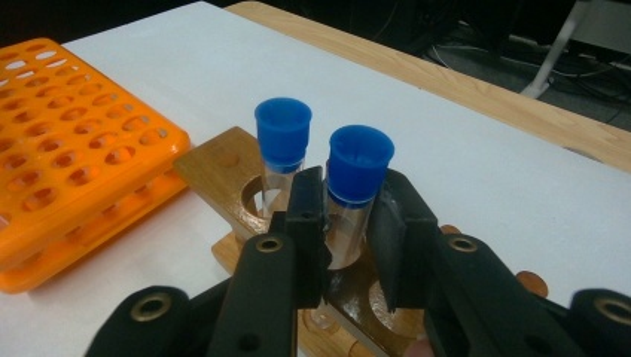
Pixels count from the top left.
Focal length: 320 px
[request] How far off is point column 329, row 295 from whoever took this picture (cm)?
[reply] 8.4
[request] Find the depth of point column 167, row 216. Use cm.
[reply] 22.3
[request] What's the distance to point column 357, row 182 from the camera position (cm)?
[reply] 7.4
[request] Is point column 81, row 311 set back farther from the camera than point column 427, row 219? True or false?
[reply] True.
[request] Estimate the true distance between point column 462, row 170 and point column 329, row 295. Use cm.
[reply] 20.3
